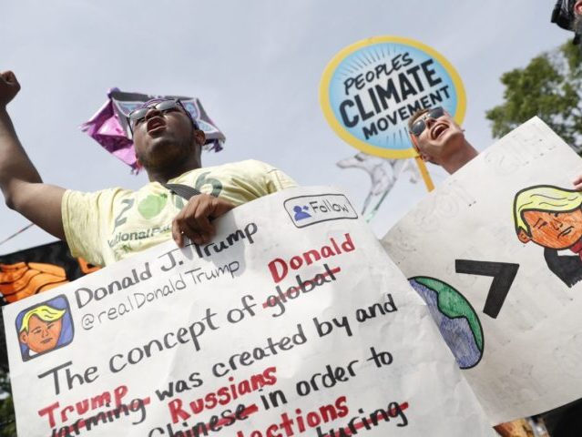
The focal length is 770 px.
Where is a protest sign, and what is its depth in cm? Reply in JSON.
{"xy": [387, 93], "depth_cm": 274.3}
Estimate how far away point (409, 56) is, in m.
2.730
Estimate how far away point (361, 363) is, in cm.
122.3
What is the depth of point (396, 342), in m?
1.239
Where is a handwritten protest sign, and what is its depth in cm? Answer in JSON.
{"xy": [241, 337], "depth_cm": 126.4}
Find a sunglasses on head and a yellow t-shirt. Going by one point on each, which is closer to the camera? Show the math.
Sunglasses on head: at (159, 107), depth ≈ 170.3 cm
Yellow t-shirt: at (154, 208), depth ≈ 149.7 cm
Depths: 149.7 < 170.3
Closer: yellow t-shirt
